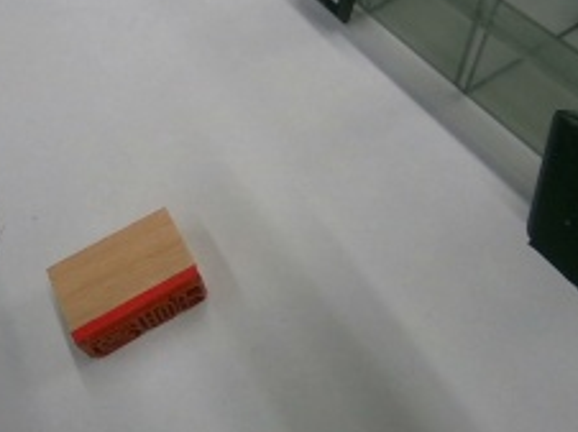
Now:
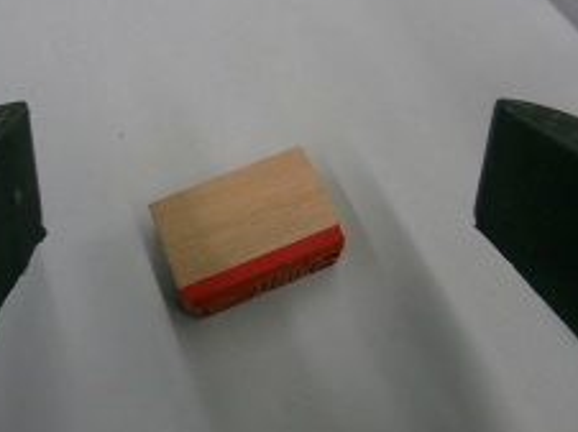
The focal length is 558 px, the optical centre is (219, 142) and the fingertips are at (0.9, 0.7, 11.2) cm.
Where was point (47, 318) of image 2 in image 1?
out of view
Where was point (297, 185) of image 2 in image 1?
[162, 238]
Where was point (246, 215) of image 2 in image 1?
[122, 266]
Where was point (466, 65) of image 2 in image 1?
[308, 124]
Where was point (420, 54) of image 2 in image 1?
[271, 121]
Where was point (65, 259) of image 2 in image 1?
out of view
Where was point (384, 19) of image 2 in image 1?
[242, 95]
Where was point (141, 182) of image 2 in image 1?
[48, 253]
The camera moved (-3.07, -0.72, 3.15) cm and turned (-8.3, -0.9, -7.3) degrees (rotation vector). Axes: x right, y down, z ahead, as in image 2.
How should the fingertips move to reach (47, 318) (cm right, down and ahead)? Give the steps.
Match in image 1: out of view, so can't triangulate
Depth by eye ≈ 12.4 cm
Right of the camera = (x - centre x) · depth / focal length = (47 - 219) · 12.4 / 558 = -3.8 cm
Down from the camera = (y - centre y) · depth / focal length = (318 - 142) · 12.4 / 558 = 3.9 cm
Offset = (right, down, depth) - fingertips = (-3.8, 3.9, 12.4) - (0.9, 0.7, 11.2) = (-4.7, 3.2, 1.2) cm
Between the fingers? no
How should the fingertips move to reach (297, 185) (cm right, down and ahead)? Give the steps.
Match in image 1: (162, 238)
Lens distortion: small
With the camera's turn undone = (162, 238) rotated by (8.3, 0.9, 7.3) degrees = (165, 149)
Parallax in x = 165 - 297 = -132 px
Pixels from centre = 165 - 219 = -54 px
Depth = (focal length · move right - pixels from centre · move ahead) / parallax = (558 · (-3.07) - (-54) · 3.15) / (-132) = (-1713.06 - (-170.1)) / (-132) = -1542.96 / (-132) = 11.7 cm
Right of the camera = (x - centre x) · depth / focal length = (297 - 219) · 11.7 / 558 = 1.6 cm
Down from the camera = (y - centre y) · depth / focal length = (185 - 142) · 11.7 / 558 = 0.9 cm
Offset = (right, down, depth) - fingertips = (1.6, 0.9, 11.7) - (0.9, 0.7, 11.2) = (0.7, 0.2, 0.5) cm
Between the fingers? yes
